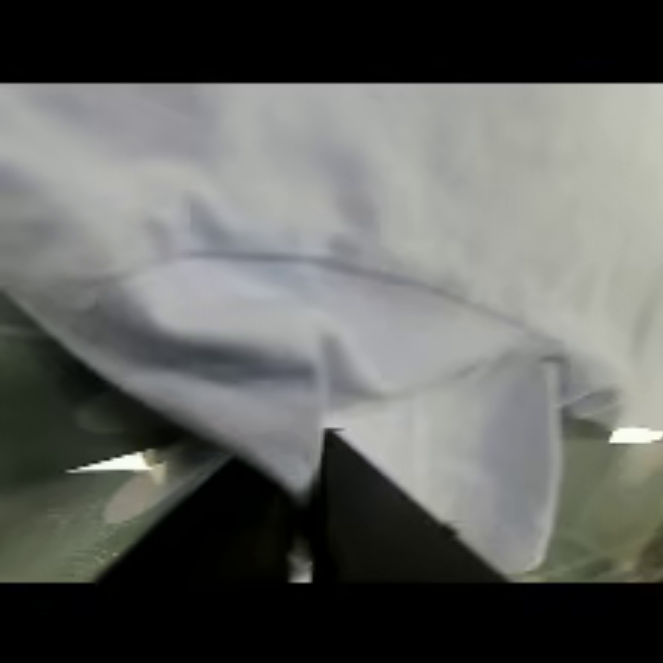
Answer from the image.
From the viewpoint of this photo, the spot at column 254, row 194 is 0.156 metres away.
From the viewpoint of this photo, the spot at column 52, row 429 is 0.140 metres away.
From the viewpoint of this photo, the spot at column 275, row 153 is 0.157 metres away.
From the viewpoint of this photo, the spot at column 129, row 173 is 0.134 metres away.
